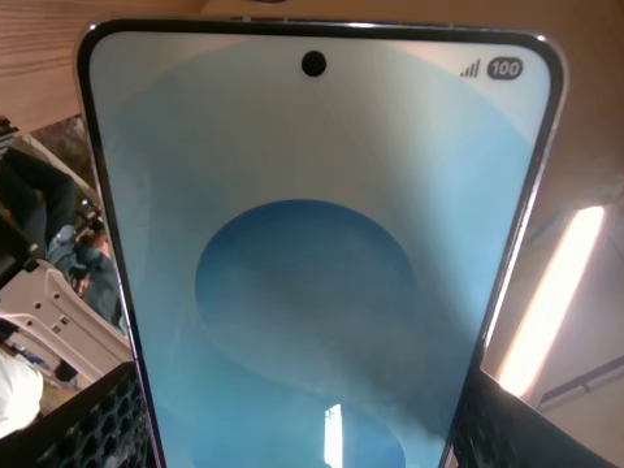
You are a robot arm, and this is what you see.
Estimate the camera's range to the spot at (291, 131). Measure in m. 0.066 m
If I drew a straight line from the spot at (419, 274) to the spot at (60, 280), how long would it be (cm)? 44.7 cm
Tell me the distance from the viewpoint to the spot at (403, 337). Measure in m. 0.083 m
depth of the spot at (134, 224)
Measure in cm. 7.4 cm
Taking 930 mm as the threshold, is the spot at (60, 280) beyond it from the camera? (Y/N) N
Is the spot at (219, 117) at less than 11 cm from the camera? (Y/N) Y
